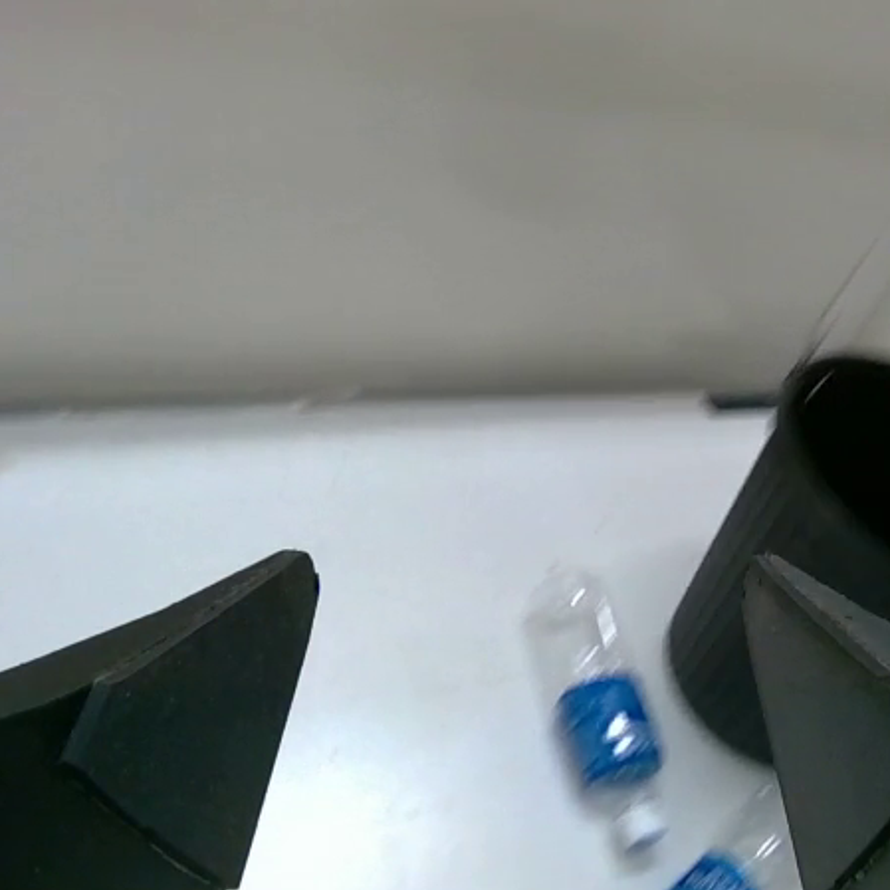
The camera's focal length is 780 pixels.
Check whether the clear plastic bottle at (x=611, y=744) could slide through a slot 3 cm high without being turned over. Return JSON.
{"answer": false}
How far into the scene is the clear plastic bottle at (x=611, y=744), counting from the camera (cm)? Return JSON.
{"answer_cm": 54.6}
